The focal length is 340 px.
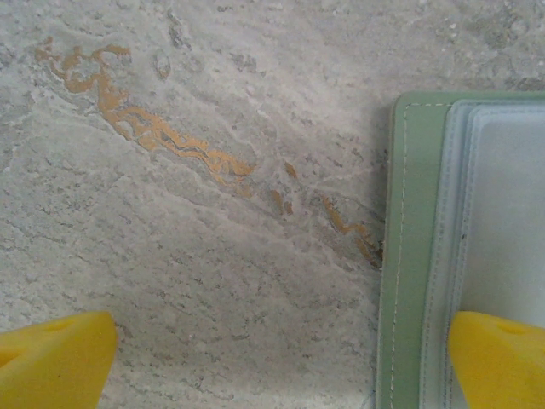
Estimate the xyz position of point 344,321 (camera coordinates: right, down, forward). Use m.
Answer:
(0.020, 0.035, 0.100)

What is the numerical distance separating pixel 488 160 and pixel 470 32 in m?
0.036

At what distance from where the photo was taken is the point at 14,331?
0.077 m

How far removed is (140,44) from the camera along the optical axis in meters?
0.095

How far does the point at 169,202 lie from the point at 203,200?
1.0 cm

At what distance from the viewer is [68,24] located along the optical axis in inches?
3.73

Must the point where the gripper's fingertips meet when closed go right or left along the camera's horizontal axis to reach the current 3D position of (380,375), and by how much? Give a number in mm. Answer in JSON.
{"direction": "right", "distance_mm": 28}

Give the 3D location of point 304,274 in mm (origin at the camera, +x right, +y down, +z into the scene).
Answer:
(8, 21, 99)

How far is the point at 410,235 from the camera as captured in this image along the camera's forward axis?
0.294ft

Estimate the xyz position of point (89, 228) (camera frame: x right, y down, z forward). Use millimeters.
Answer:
(-56, 7, 100)

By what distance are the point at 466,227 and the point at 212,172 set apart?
7.3cm

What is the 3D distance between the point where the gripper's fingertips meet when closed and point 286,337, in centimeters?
1.0

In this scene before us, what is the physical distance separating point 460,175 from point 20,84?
0.127m

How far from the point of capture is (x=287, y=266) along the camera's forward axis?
0.325ft

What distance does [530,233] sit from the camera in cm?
9.1

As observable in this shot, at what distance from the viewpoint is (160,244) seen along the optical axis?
0.327 feet

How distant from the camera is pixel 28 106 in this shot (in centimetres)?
9.7

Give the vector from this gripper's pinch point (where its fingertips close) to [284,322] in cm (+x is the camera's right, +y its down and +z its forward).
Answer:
(0.1, 0.0, 0.8)

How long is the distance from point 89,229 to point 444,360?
0.110m

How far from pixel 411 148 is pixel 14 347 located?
0.338 feet

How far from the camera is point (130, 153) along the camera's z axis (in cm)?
9.7

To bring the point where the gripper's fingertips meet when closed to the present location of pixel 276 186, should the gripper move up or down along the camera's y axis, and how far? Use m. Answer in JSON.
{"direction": "up", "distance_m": 0.040}
